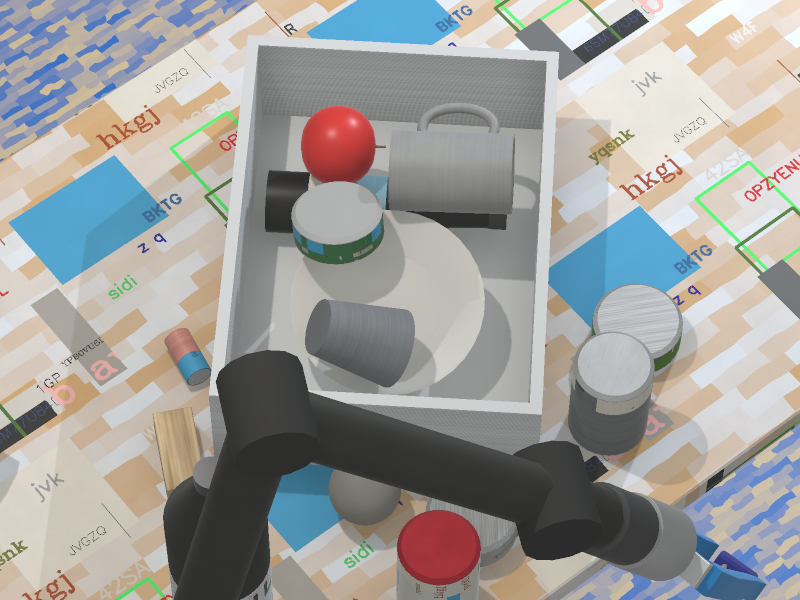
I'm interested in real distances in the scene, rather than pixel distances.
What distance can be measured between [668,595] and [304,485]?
1.053m

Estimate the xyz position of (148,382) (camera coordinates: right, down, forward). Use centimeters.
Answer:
(-23.7, 7.8, 308.6)

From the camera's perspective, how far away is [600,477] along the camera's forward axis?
9.956 ft

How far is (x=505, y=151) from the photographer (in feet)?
9.975

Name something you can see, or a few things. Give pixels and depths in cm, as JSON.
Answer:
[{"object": "cup", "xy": [362, 339], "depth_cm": 297.6}, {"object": "can", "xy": [438, 558], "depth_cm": 286.8}]

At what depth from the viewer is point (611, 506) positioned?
2550 millimetres

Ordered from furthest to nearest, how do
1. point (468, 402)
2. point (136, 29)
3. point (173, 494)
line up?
point (136, 29)
point (468, 402)
point (173, 494)

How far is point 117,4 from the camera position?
443.7cm

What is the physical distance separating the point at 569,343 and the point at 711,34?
15.49 inches

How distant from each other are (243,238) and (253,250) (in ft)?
0.222

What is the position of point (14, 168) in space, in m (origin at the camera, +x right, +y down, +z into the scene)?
(-0.379, -0.129, 3.211)

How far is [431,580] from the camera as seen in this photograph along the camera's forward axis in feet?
9.377

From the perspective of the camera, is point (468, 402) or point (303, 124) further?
point (303, 124)

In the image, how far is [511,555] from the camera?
299.2 cm

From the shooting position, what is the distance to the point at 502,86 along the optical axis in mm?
3175

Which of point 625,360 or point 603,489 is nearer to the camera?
point 603,489

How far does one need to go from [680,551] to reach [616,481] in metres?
0.402

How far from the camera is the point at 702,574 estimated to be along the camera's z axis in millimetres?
2644
